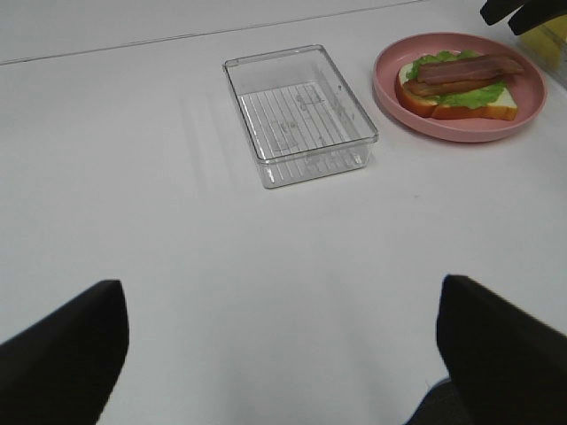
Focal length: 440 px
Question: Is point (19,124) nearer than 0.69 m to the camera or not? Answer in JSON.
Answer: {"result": true}

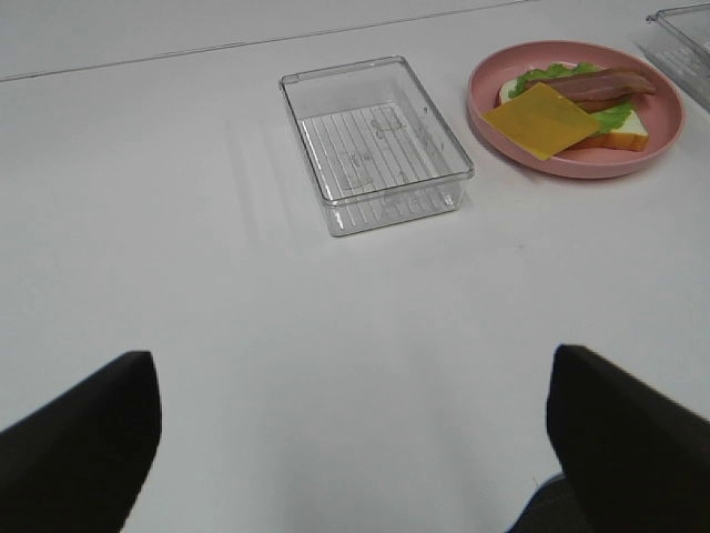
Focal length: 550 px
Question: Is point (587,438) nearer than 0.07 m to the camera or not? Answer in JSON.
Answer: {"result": false}

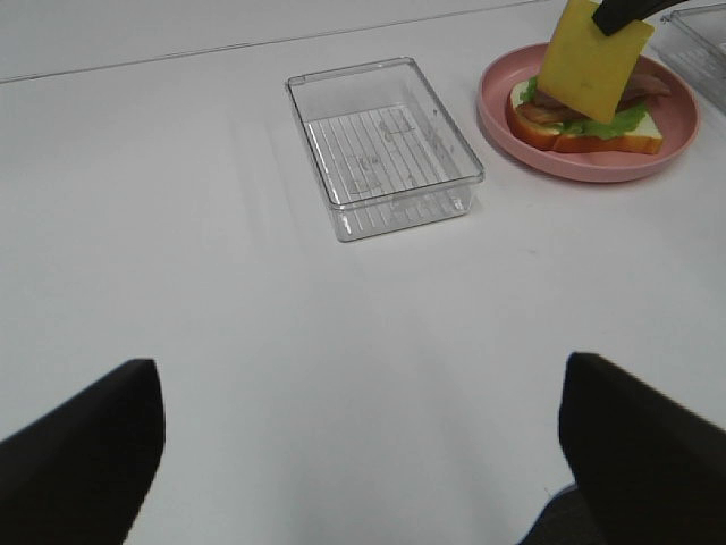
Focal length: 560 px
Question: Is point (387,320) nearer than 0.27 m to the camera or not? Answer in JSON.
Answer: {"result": false}

